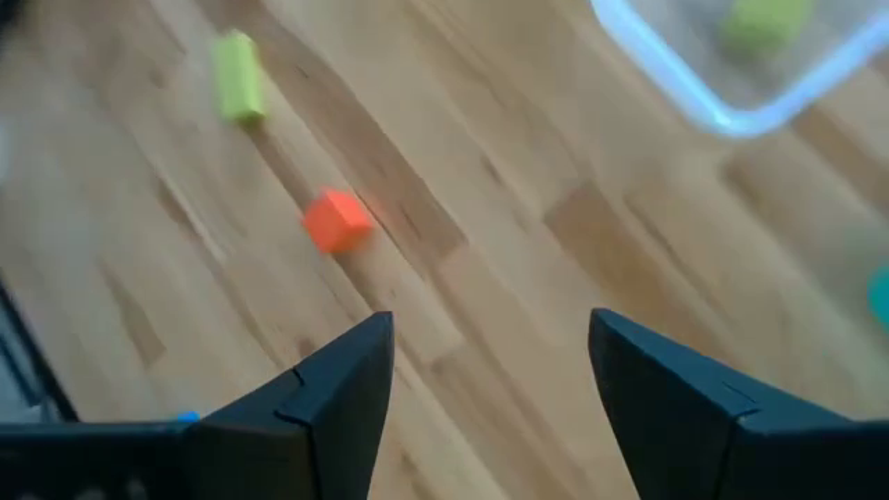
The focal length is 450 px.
The overall length of the yellow-green bar works out to 69 millimetres.
In reality, the yellow-green bar is 36 millimetres wide.
The red cube has a depth from the camera of 296 millimetres.
